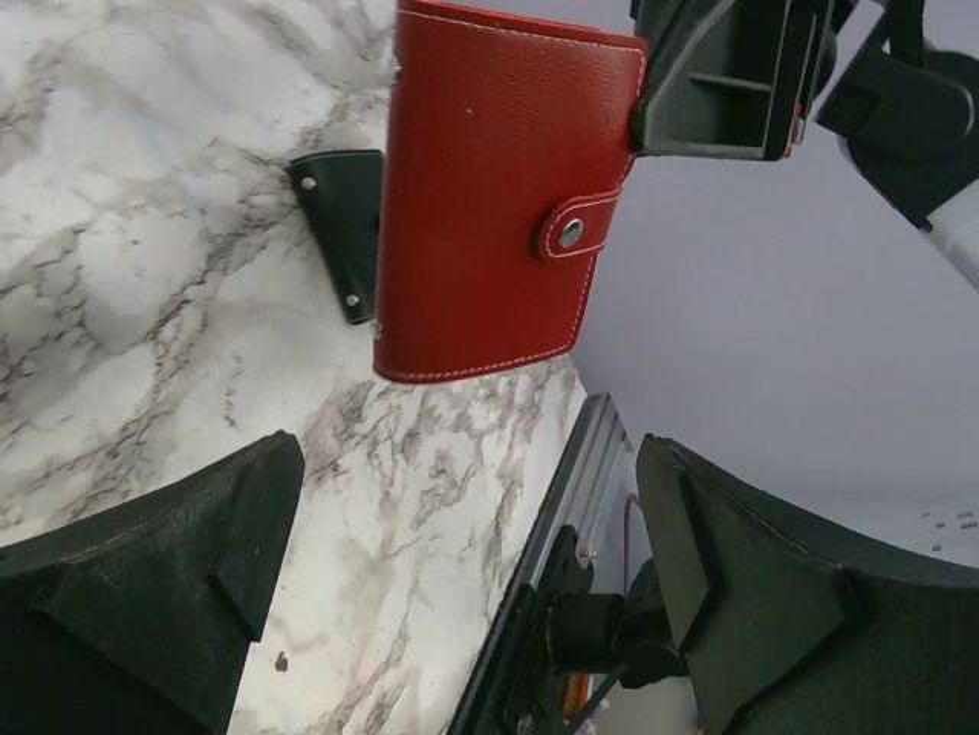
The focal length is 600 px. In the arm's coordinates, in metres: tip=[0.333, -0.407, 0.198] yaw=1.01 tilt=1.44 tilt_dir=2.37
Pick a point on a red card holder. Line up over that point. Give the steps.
Red card holder: at (508, 164)
Going straight down, the gripper lands at: (99, 527)
Error right in the picture ~ -0.014 m, ignoring height (the point only appears right of the landing spot because of the viewpoint)
Error up in the picture ~ 0.070 m
Picture right, in the arm's axes = (cos(yaw), sin(yaw)) = (cos(1.01), sin(1.01)) = (0.532, 0.847)
Picture up, in the arm's axes = (-sin(yaw), cos(yaw)) = (-0.847, 0.532)
Move = error right * picture right + error up * picture up = -0.014 * (0.532, 0.847) + 0.070 * (-0.847, 0.532) = (-0.067, 0.025) m
New position = tip + move = (0.333, -0.407) + (-0.067, 0.025) = (0.266, -0.382) m
Distance to move = sqrt((-0.067)**2 + 0.025**2) = 0.072 m
Lined up to begin with (within 0.02 m)? 0.072 >= 0.02, so no
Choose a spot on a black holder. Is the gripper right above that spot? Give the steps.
Black holder: at (338, 182)
Going straight down, the gripper lands at: (99, 527)
Error right in the picture ~ 0.070 m
Error up in the picture ~ 0.219 m
Picture right, in the arm's axes = (cos(yaw), sin(yaw)) = (cos(1.01), sin(1.01)) = (0.532, 0.847)
Picture up, in the arm's axes = (-sin(yaw), cos(yaw)) = (-0.847, 0.532)
Move = error right * picture right + error up * picture up = 0.070 * (0.532, 0.847) + 0.219 * (-0.847, 0.532) = (-0.148, 0.176) m
New position = tip + move = (0.333, -0.407) + (-0.148, 0.176) = (0.185, -0.231) m
Distance to move = sqrt((-0.148)**2 + 0.176**2) = 0.230 m
Lined up (within 0.02 m)? 0.230 >= 0.02, so no
